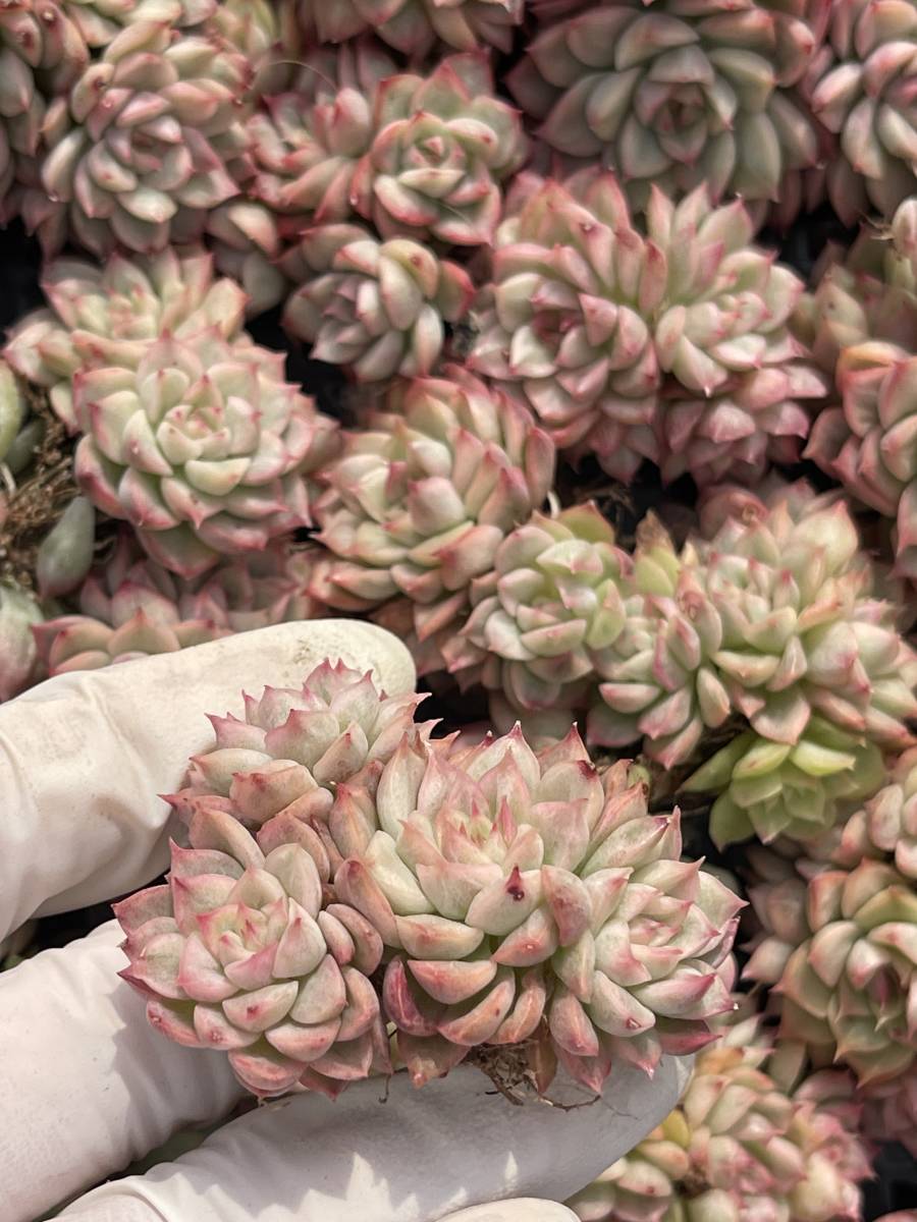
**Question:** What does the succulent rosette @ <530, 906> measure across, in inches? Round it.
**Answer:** approximately 2 in

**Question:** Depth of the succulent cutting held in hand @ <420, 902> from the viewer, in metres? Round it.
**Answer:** approximately 0.26 m

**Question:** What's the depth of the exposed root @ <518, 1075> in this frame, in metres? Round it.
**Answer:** approximately 0.28 m

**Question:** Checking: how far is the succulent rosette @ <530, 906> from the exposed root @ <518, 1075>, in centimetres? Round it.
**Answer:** approximately 3 cm

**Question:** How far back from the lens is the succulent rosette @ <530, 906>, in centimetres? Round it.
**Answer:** approximately 26 cm

